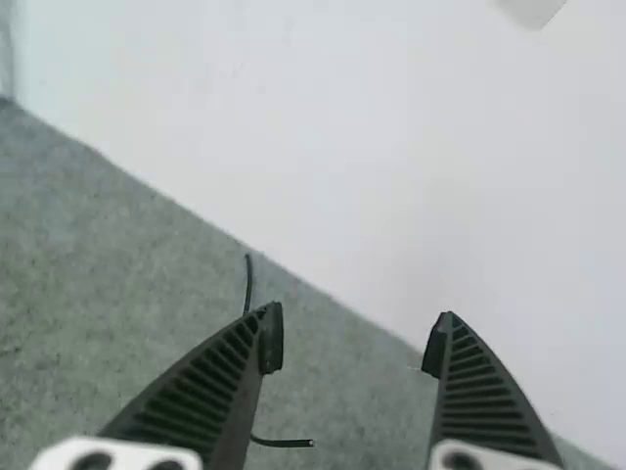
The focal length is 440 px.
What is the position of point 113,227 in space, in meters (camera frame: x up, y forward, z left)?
(0.008, 0.448, 0.211)

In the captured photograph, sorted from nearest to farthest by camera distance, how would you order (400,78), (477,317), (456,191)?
(400,78) → (456,191) → (477,317)

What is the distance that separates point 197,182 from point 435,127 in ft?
0.882

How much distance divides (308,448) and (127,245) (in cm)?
26.1

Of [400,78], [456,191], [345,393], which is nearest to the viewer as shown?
[400,78]

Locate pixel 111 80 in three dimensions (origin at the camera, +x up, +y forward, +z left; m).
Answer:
(0.158, 0.454, 0.217)

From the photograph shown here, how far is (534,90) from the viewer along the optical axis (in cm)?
32.6

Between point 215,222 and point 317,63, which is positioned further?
point 215,222

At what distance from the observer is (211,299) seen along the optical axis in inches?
17.50

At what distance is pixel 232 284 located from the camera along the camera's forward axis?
46.5 cm

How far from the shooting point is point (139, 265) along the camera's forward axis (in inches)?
17.10

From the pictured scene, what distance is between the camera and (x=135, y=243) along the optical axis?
1.469 feet

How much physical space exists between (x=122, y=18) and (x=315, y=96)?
194 millimetres

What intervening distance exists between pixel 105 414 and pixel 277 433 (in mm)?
143

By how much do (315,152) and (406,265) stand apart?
0.508ft

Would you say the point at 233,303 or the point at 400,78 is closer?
the point at 400,78

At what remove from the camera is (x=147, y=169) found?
19.98 inches

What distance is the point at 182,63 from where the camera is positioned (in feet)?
1.363

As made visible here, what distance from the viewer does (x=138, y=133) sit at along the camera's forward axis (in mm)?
485

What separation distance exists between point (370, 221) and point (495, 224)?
0.118 metres

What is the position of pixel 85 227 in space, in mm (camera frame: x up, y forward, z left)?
(8, 435, 233)

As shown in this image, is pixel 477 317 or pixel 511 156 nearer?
pixel 511 156

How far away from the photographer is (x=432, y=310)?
1.619 ft
